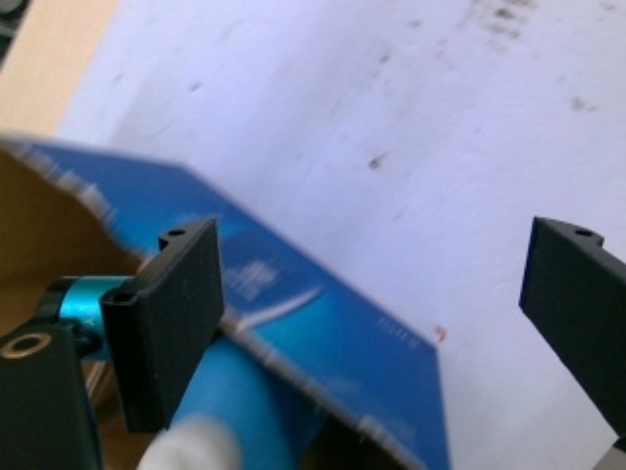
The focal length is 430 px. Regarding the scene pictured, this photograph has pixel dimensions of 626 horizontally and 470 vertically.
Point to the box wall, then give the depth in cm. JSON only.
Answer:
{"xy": [343, 333], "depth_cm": 23.2}

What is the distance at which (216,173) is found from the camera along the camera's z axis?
1.123ft

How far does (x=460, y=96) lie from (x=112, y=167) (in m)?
0.231

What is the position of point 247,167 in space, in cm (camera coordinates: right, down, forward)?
(-5.1, -5.3, 33.6)

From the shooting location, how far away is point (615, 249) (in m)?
0.282

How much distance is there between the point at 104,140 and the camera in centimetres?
36.2

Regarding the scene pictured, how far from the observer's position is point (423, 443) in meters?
0.180

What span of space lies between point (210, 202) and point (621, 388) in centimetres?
26.3

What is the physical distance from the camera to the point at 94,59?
358 mm

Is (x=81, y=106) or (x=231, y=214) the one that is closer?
(x=231, y=214)

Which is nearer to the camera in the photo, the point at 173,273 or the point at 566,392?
the point at 173,273

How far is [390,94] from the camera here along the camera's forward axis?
1.008 feet

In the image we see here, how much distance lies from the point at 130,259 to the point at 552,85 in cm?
34.7

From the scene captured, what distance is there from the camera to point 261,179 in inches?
13.16

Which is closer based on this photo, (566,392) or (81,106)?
(566,392)

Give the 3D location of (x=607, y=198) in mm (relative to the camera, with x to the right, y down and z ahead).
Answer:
(203, -25, 280)

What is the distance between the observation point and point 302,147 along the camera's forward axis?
32.5cm

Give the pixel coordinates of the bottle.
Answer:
(245, 392)

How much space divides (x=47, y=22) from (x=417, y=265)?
379 mm
